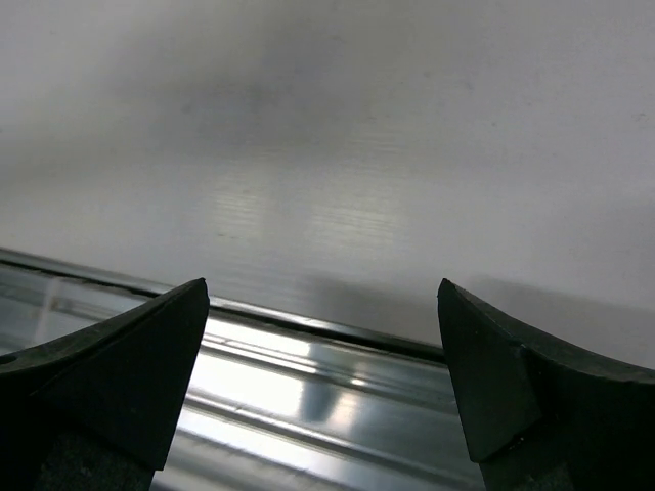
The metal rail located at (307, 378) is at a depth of 19.8 cm.
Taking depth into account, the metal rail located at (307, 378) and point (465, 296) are 10.3 cm apart.
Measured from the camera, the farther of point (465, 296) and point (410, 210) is point (410, 210).
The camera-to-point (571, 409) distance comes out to 6.5 cm.
